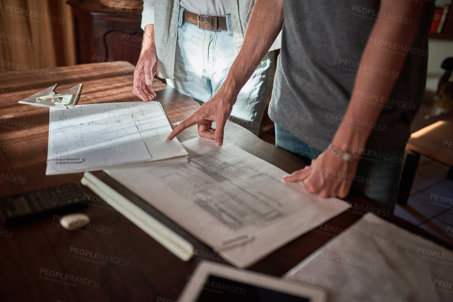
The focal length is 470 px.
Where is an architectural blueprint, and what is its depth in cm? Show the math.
Location: (229, 199)
Endpoints: (107, 168), (338, 214)
Apparent size = √((338 − 107)² + (214 − 168)²) = 236 px
Actual size ≈ 42.2 cm
Depth = focal length × actual size ÷ apparent size = 470 × 42.2 ÷ 236 = 84.0 cm
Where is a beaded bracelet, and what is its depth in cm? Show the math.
Location: (343, 153)
Endpoints: (327, 147), (358, 160)
Apparent size = √((358 − 327)² + (160 − 147)²) = 34 px
Actual size ≈ 6.1 cm
Depth = focal length × actual size ÷ apparent size = 470 × 6.1 ÷ 34 = 84.3 cm
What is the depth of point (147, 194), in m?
0.842
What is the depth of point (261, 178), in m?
0.914
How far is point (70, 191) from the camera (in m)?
0.828
